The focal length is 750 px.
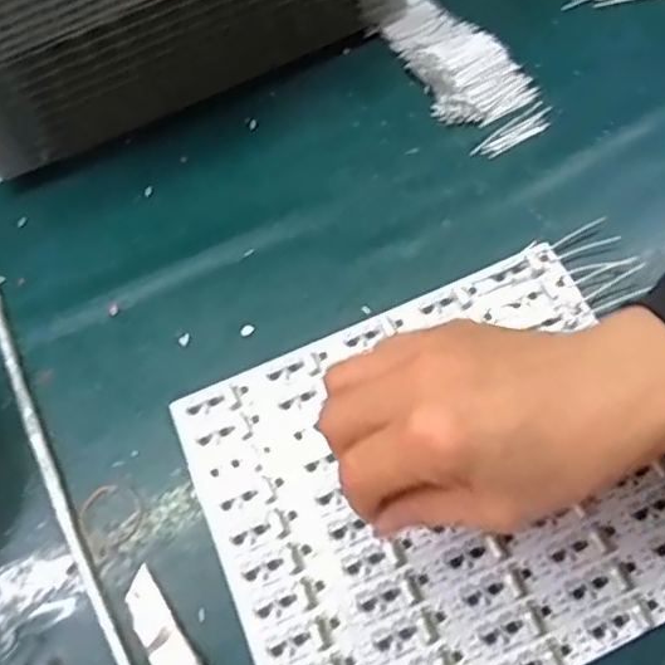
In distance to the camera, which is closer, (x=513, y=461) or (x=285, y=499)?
(x=513, y=461)

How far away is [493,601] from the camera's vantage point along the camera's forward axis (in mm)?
364

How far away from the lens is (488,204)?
0.445m

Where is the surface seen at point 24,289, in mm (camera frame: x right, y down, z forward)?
(-180, -26, 448)

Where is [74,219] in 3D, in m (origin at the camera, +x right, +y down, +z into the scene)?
(-0.158, -0.071, 0.466)

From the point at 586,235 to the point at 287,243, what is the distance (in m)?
0.178

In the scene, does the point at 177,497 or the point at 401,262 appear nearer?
the point at 177,497

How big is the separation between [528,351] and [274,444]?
0.566 ft

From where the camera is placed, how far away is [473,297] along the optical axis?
42.0 cm

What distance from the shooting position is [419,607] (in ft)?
1.199

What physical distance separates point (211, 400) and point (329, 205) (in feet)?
0.453

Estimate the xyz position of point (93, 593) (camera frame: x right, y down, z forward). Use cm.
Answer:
(-11.5, 12.5, 38.2)

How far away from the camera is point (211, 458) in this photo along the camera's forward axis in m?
0.400

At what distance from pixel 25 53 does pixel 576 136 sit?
326 mm

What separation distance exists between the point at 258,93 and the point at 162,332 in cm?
17.7

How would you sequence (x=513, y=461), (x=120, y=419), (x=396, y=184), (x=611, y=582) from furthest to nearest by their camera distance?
(x=396, y=184) > (x=120, y=419) > (x=611, y=582) > (x=513, y=461)

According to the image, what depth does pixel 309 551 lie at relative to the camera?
0.382 meters

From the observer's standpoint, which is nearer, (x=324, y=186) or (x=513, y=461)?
(x=513, y=461)

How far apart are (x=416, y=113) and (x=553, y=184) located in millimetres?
101

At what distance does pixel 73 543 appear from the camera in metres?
0.392

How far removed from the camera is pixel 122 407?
0.416 m

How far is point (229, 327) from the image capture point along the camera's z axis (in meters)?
0.430

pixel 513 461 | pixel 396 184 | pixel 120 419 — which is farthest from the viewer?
pixel 396 184
